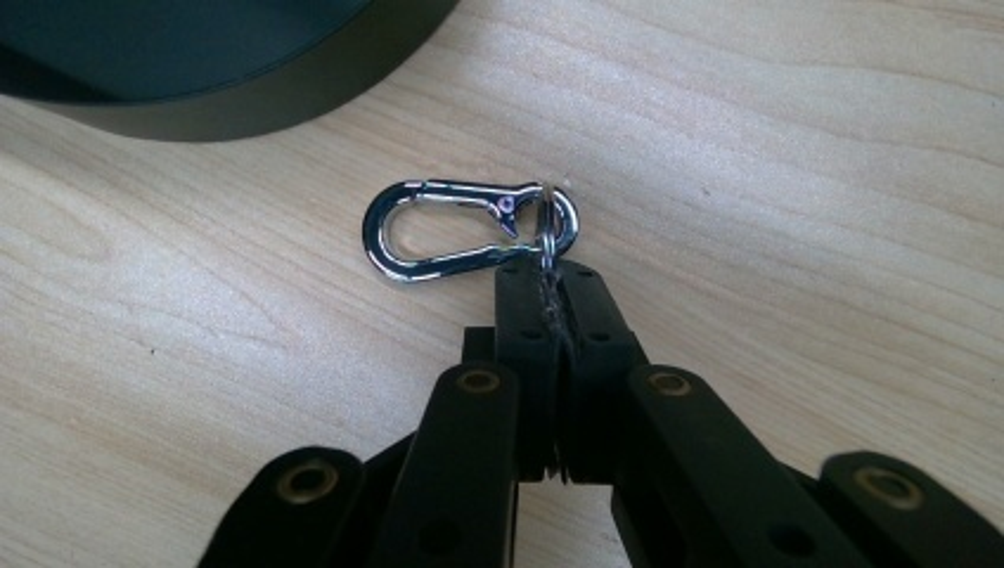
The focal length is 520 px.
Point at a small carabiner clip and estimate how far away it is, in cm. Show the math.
Position in the image: (500, 199)
Edges: (363, 230), (576, 230)
Span in the image = 576 - 363 = 213 px
Actual span: about 5.0 cm
Depth = focal length * actual span / span in the image = 520 * 5.0 / 213 = 12.2 cm
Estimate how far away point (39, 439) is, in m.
0.123
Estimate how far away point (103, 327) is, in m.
0.122
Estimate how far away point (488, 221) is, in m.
0.122
